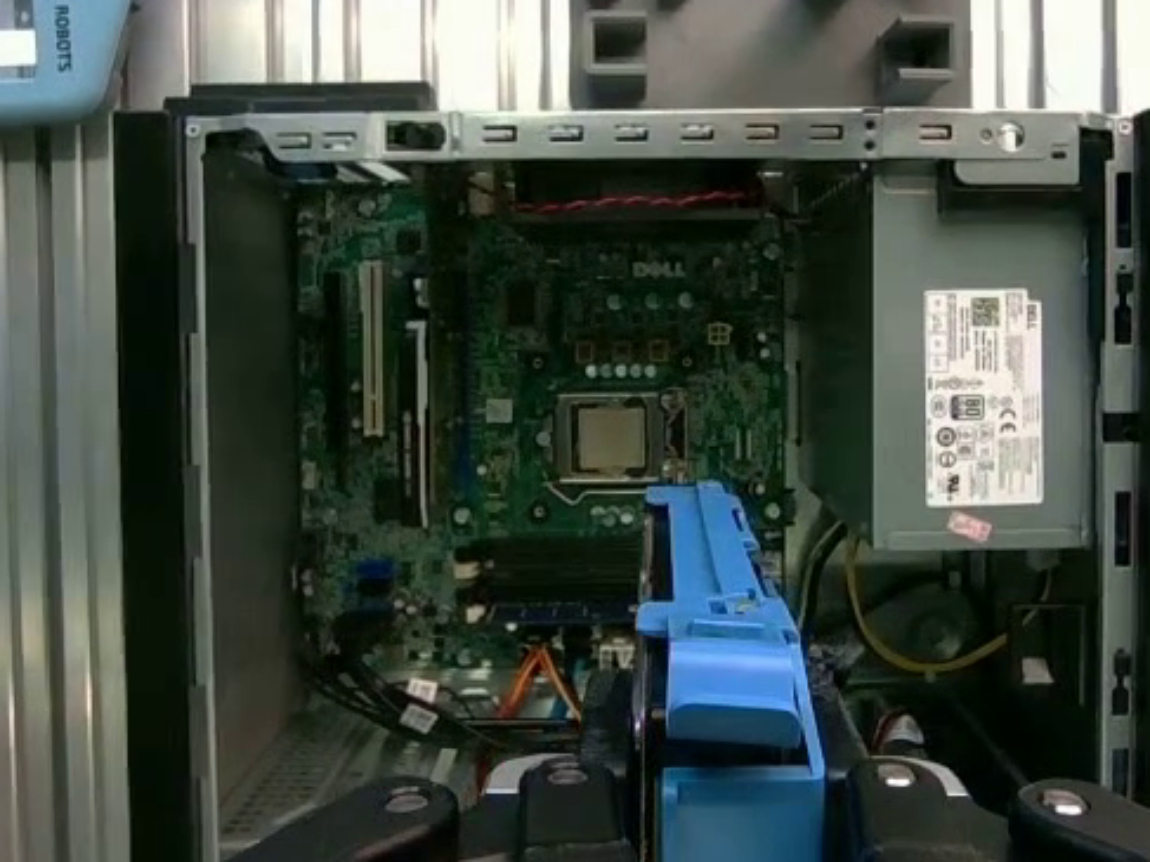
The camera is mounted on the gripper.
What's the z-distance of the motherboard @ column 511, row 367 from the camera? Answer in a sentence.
The motherboard @ column 511, row 367 appears at a camera distance of 46.8 centimetres.
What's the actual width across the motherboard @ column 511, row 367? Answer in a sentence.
To fit around the motherboard @ column 511, row 367, the fingers should spread 24.3 centimetres.
